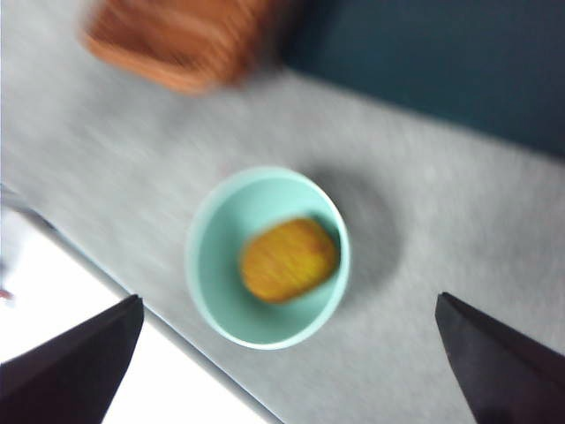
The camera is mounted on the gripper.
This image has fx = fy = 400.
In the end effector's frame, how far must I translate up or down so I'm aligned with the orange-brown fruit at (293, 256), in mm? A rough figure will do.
Down by 55 mm

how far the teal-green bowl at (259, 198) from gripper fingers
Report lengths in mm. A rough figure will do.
184 mm

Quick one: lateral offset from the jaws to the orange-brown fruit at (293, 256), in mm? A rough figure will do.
Right by 2 mm

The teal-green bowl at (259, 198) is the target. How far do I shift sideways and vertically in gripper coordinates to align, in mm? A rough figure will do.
Left by 23 mm; down by 28 mm

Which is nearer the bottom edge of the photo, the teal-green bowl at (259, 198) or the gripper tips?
The gripper tips

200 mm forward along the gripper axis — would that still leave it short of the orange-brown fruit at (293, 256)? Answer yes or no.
No

